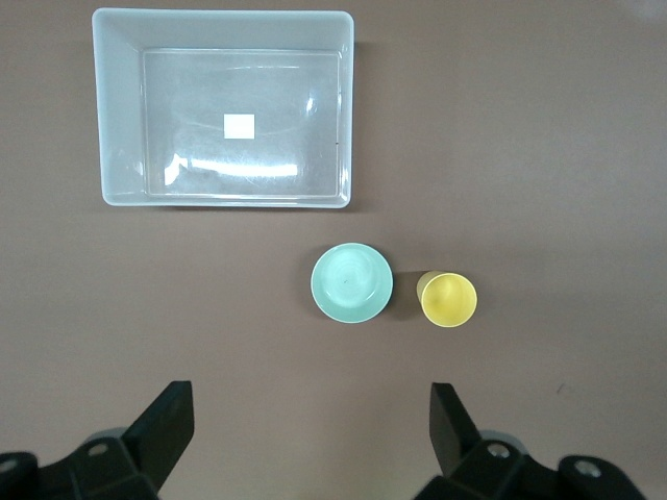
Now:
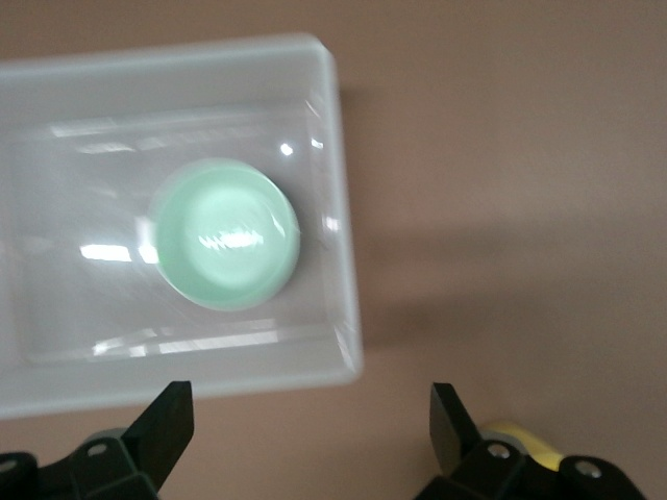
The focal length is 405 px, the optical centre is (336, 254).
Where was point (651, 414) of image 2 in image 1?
[530, 279]
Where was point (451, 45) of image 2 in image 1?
[435, 23]
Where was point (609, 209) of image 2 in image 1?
[522, 144]
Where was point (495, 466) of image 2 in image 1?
on the gripper
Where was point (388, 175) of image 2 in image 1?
[383, 104]
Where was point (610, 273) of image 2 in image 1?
[517, 186]
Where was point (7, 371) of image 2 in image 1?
[138, 197]
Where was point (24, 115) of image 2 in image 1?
[165, 38]
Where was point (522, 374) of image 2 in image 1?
[452, 243]
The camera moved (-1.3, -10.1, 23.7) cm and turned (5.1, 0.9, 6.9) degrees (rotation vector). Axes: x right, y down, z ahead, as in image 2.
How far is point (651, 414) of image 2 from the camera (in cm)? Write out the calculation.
Match in image 1: (530, 279)
Lens distortion: small
Without the rotation = (530, 279) rotated by (-5.1, -0.9, -6.9) degrees = (527, 292)
Shift in x = 527 - 651 = -124 px
Pixels from centre = 527 - 336 = 191 px
Depth = (focal length · move right - pixels from centre · move ahead) / shift = (405 · (-1.3) - 191 · 23.7) / (-124) = (-526.5 - 4526.7) / (-124) = -5053.2 / (-124) = 40.8 cm
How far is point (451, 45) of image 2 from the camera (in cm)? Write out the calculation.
Match in image 1: (435, 23)
Lens distortion: small
Without the rotation = (435, 23) rotated by (-5.1, -0.9, -6.9) degrees = (399, 60)
Shift in x = 399 - 451 = -52 px
Pixels from centre = 399 - 336 = 63 px
Depth = (focal length · move right - pixels from centre · move ahead) / shift = (405 · (-1.3) - 63 · 23.7) / (-52) = (-526.5 - 1493.1) / (-52) = -2019.6 / (-52) = 38.8 cm
